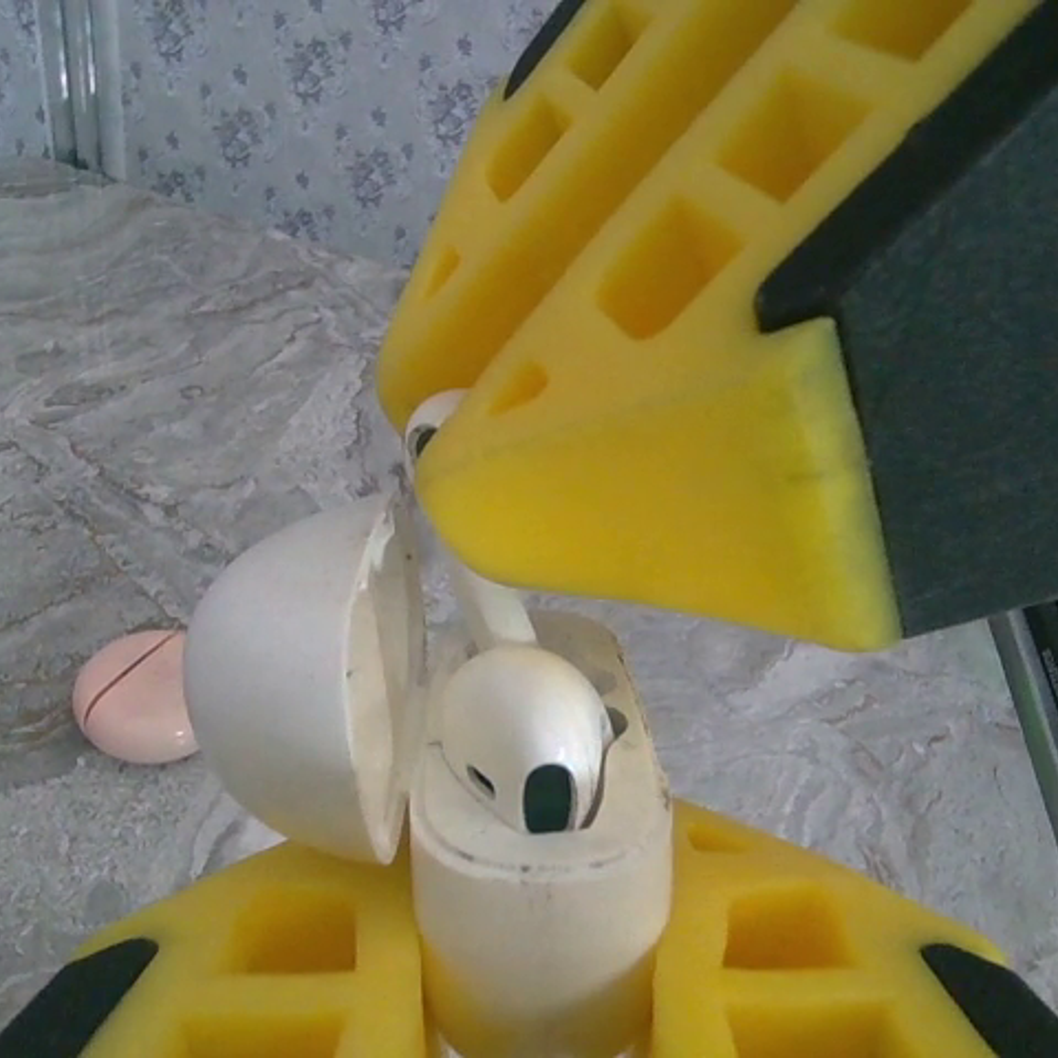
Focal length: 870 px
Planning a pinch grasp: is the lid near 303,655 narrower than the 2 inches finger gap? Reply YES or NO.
YES
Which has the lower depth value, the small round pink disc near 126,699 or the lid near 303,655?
lid
